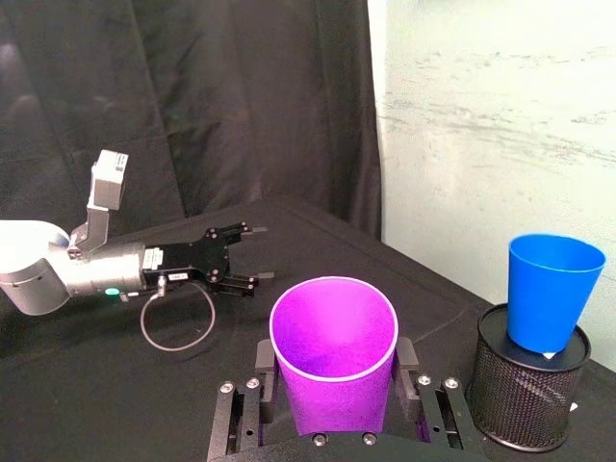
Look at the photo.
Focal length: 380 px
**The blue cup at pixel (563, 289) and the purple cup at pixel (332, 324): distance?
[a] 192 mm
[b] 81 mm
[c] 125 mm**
[a]

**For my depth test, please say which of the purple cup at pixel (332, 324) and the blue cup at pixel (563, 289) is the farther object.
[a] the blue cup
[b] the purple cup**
[a]

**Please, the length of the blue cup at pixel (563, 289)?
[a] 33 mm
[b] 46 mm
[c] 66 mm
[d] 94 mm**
[d]

